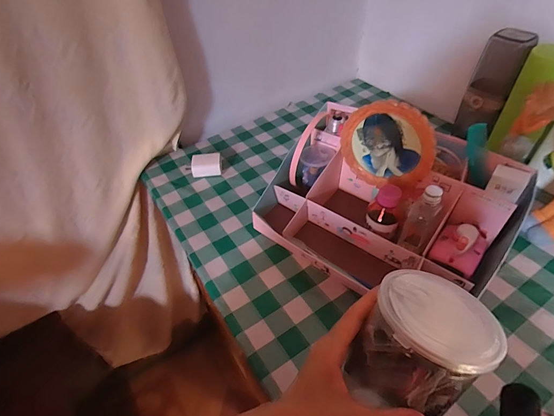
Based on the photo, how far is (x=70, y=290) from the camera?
0.718 m

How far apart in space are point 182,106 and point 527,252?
1.977ft

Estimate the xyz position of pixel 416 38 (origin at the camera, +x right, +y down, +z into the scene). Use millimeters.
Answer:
(289, -352, 703)

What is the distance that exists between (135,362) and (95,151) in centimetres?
75.8

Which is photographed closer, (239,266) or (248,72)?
(239,266)

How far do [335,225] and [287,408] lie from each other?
27.5cm

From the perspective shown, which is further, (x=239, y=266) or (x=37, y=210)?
(x=37, y=210)

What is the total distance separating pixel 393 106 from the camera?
0.438 meters

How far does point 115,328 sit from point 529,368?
0.875 meters

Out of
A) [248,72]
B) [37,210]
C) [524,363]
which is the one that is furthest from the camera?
[248,72]

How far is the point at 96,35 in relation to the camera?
49.6 centimetres

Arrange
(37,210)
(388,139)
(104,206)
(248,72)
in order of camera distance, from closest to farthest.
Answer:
(388,139)
(37,210)
(104,206)
(248,72)

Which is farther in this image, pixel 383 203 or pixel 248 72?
pixel 248 72

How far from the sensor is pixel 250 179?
620 millimetres

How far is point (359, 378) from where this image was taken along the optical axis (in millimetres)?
278

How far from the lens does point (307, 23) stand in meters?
0.754

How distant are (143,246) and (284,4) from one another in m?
0.625

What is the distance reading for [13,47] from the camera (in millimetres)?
458

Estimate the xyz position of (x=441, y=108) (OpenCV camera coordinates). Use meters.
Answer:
(0.352, -0.214, 0.729)

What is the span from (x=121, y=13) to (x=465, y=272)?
0.611 meters

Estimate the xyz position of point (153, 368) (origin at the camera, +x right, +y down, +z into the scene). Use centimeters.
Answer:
(-41.1, 53.2, 107.5)

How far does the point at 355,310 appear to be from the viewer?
0.291 metres

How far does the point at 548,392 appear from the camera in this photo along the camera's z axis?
14.34 inches
